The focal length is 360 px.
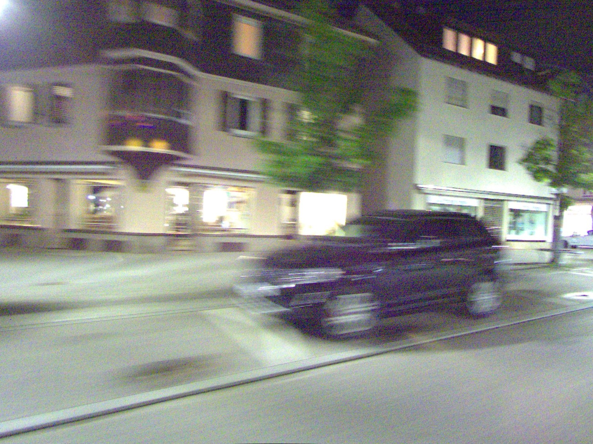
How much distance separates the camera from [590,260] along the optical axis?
1593cm

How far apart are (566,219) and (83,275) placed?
39268 millimetres

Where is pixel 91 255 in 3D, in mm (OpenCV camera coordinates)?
(-5928, 922, 10258)

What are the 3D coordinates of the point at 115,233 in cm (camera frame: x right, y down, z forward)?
(-647, 40, 1273)

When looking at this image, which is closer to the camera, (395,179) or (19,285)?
(19,285)

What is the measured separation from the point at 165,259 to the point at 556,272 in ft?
38.1

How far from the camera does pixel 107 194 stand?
17.8 m

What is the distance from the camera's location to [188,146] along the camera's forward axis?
42.5 feet

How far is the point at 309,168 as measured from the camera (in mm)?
7354

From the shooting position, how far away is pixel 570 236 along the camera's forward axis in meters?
24.9

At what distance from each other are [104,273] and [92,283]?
3.03ft

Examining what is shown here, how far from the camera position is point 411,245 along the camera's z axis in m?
5.31

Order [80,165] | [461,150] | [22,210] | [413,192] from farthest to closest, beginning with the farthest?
[461,150] → [413,192] → [22,210] → [80,165]

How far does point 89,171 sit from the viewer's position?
13.0 m

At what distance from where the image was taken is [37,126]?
13413 mm

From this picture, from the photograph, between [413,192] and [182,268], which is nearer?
[182,268]

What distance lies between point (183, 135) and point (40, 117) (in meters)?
5.77

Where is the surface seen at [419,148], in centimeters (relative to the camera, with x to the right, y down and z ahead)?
(610, -350, 1851)

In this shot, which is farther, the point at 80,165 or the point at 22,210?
the point at 22,210

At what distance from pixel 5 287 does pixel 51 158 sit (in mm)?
8815

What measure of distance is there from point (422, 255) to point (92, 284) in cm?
577

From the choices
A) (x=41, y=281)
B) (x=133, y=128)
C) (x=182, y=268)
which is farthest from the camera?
(x=133, y=128)

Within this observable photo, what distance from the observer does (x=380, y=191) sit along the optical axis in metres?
20.5
